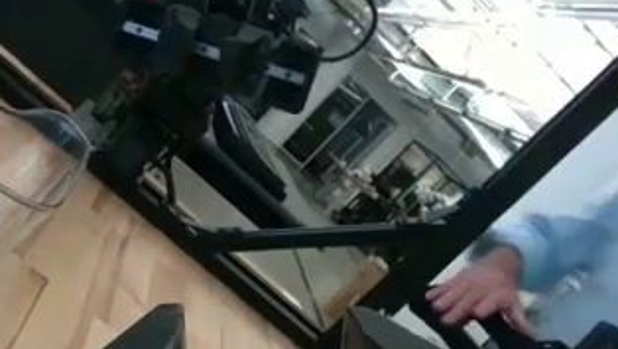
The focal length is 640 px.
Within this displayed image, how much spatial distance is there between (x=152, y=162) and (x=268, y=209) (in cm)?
16.9

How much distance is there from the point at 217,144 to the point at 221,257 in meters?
0.145

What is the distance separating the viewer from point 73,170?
2.133ft

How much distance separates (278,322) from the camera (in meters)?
0.765

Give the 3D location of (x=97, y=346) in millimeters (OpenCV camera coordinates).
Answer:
(-148, 120, 424)

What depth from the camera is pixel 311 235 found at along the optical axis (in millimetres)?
774

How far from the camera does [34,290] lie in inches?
16.35

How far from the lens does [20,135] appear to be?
613 millimetres

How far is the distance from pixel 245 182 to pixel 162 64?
267mm

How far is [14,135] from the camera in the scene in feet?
1.969

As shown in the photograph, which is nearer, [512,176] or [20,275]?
[20,275]

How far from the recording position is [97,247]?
21.57 inches

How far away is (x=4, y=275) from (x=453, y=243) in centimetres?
48.1

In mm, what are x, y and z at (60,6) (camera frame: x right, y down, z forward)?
(-401, -270, 998)

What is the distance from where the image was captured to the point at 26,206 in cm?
50.5

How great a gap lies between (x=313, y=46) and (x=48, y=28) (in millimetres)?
608

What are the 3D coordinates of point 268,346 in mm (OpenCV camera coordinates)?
(-45, 188, 689)

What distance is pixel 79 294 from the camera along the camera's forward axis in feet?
1.508

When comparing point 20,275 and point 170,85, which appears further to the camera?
point 170,85

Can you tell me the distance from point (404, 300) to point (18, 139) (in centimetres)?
45.9
